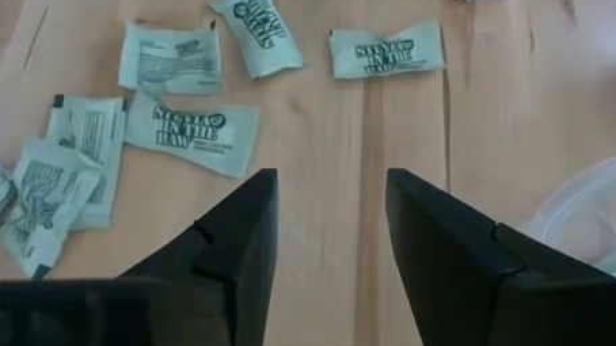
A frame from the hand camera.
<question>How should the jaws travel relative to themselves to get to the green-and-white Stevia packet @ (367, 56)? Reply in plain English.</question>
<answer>Should be 2.4cm to the right, 0.4cm up and 13.2cm forward.</answer>
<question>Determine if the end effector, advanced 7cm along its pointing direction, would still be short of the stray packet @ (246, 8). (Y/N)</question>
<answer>Y</answer>
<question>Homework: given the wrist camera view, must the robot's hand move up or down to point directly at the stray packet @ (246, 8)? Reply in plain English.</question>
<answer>Direction: up.</answer>
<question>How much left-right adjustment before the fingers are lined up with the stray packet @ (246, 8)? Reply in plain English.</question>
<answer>My estimate is 3.9cm to the left.</answer>
